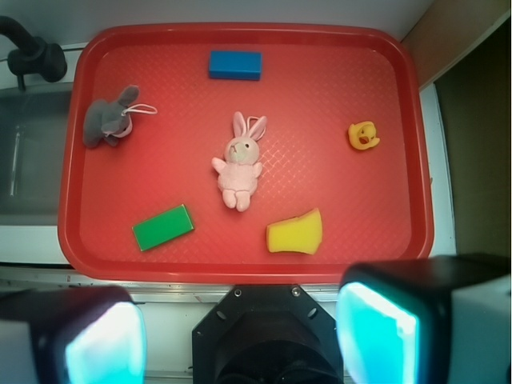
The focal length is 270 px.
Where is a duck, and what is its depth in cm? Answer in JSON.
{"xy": [364, 134], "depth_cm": 28.1}
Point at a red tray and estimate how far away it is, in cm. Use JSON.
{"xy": [241, 268], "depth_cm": 27.2}
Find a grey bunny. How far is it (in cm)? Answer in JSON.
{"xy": [109, 118], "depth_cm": 26.7}
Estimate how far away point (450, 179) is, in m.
0.30
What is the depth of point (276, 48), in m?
0.31
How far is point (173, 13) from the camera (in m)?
0.29
